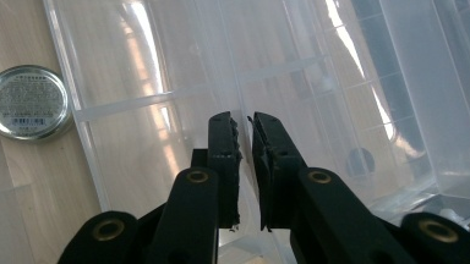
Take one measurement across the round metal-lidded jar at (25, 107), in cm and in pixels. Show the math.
Physical size ≈ 6.6 cm
Endpoints: (17, 66), (33, 140)
Apparent size = sqrt((33 - 17)^2 + (140 - 66)^2) = 76 px
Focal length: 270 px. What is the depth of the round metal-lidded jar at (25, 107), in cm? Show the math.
Depth = focal length * physical size / apparent size = 270 * 6.6 / 76 = 23.4 cm
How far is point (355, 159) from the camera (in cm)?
34.1
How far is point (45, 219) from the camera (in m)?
0.242
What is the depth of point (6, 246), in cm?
23.0
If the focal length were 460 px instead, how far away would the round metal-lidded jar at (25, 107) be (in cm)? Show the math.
Depth = focal length * physical size / apparent size = 460 * 6.6 / 76 = 39.9 cm
